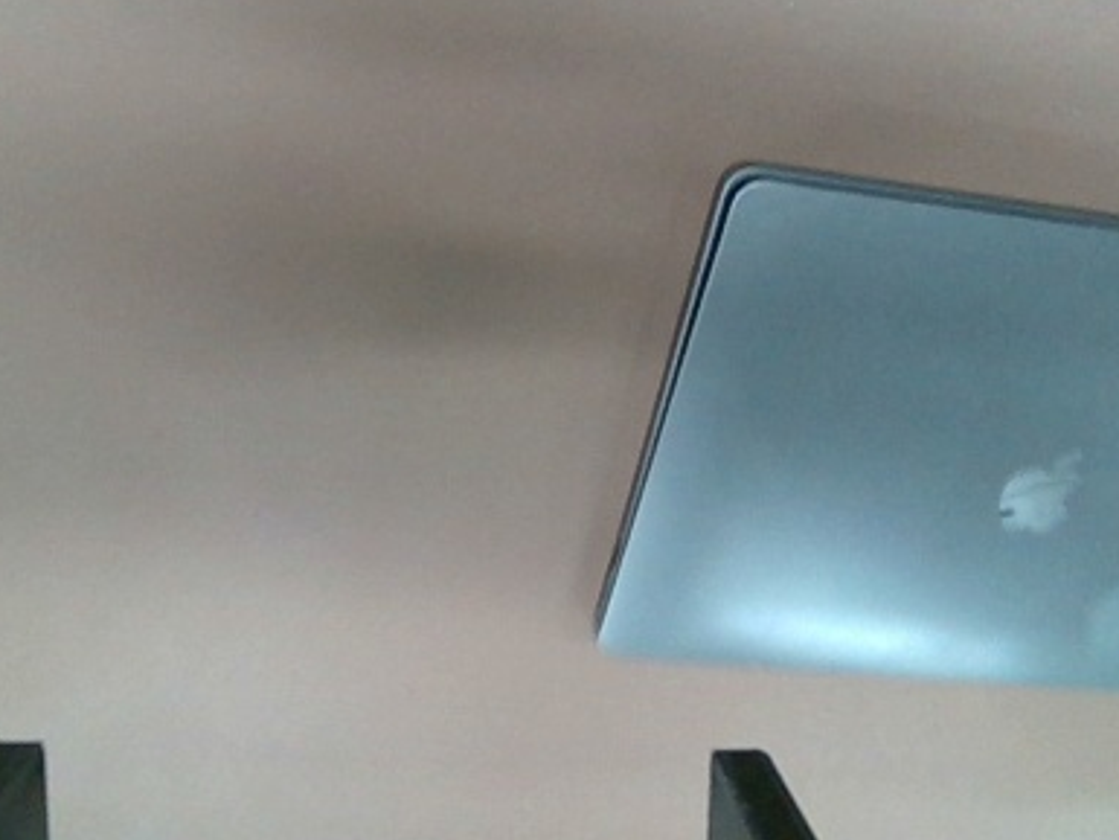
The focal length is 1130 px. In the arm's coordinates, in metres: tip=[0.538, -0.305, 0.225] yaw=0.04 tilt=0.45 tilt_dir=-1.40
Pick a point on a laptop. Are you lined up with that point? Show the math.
Laptop: pixel (972, 440)
Going straight down, the gripper lands at: (371, 168)
Gap right in the image ≈ 0.223 m
Gap up in the image ≈ -0.116 m
Image right, in the arm's axes = (cos(yaw), sin(yaw)) = (cos(0.04), sin(0.04)) = (0.999, 0.040)
Image up, in the arm's axes = (-sin(yaw), cos(yaw)) = (-0.040, 0.999)
Move = gap right · image right + gap up · image up = 0.223 · (0.999, 0.040) + (-0.116) · (-0.040, 0.999) = (0.227, -0.107) m
Target = tip + move = (0.538, -0.305) + (0.227, -0.107) = (0.765, -0.412) m
Length of the move = √(0.227² + (-0.107)²) = 0.251 m
Lined up (within 0.02 m)? 0.251 ≥ 0.02, so no
